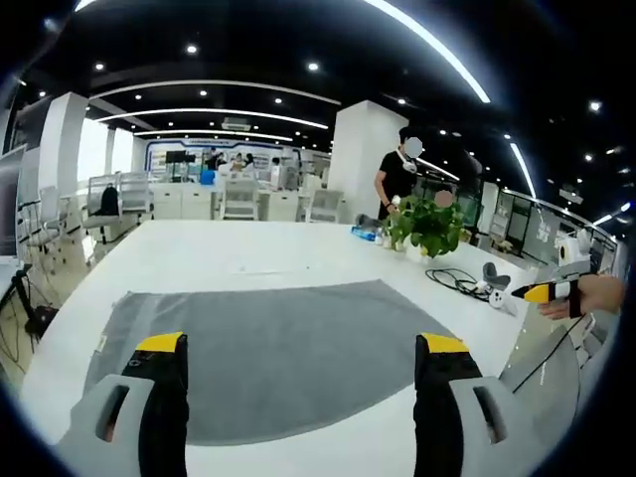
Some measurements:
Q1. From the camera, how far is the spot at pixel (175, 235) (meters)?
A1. 0.748m

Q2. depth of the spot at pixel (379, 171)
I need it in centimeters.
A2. 175.9cm

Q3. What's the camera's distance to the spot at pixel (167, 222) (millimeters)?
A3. 899mm

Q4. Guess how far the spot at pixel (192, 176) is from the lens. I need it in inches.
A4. 197.2in

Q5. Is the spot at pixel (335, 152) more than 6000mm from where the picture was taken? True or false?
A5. False

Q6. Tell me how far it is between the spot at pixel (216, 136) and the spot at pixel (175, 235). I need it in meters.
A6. 6.017m

